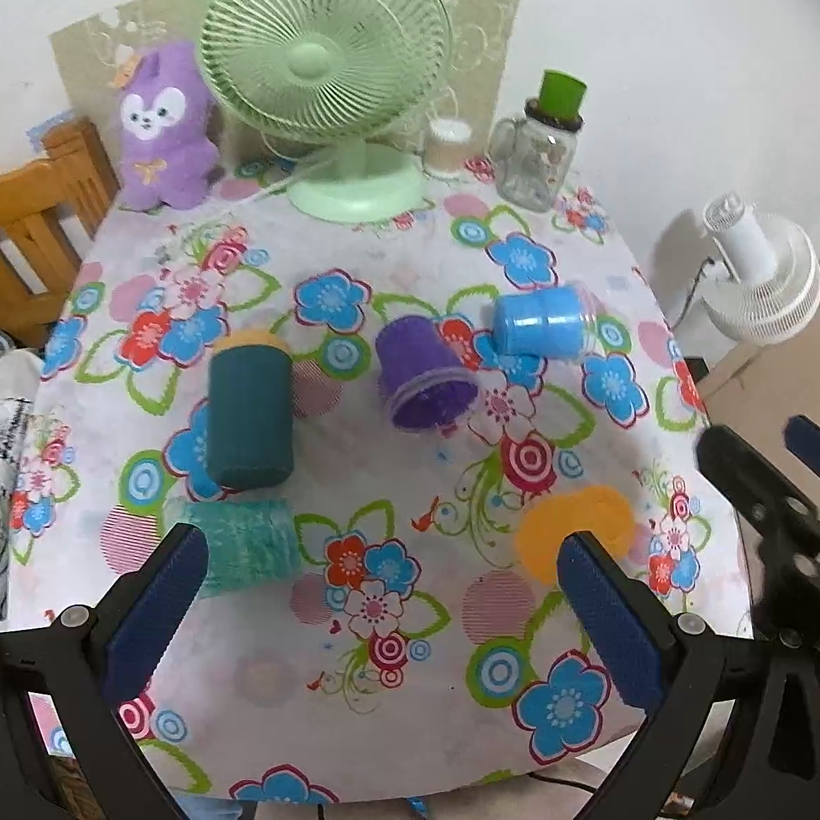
Panning a tight window horizontally from the green lid toward the teal cup at (246,543): is that a pan to the left or right?
left
If the arm reached for the image centre instead of the teal cup at (246,543), which way would it need to shift to reach the teal cup at (246,543), right or left?
left
In this photo, which way should my eyes move to go from the purple plush toy to the purple cup at (424,378), left or right?
right
In image pixels, stepping by dx = x of the blue cup at (544,324) minus x of the green fan moves you which way, right or left?
right
Moving the green lid only sideways to close the gap with the dark green cup at (249,419), does it go right or left?
left
From the camera's view, which side of the purple cup at (424,378) should you push, left or right, to slide it toward the purple plush toy?
right
